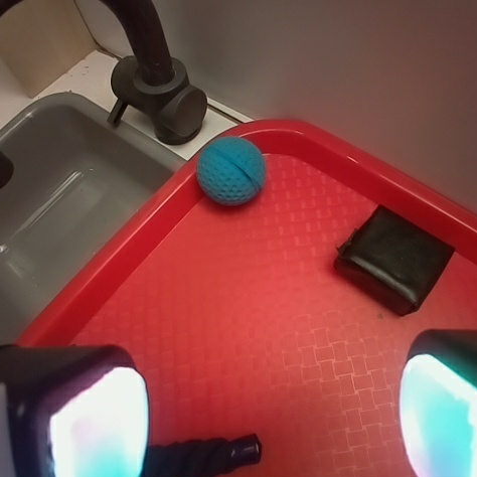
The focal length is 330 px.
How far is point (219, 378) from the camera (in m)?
0.172
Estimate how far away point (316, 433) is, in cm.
16.0
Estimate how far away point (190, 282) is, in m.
0.193
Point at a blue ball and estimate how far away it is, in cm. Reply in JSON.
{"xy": [230, 170], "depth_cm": 18.2}
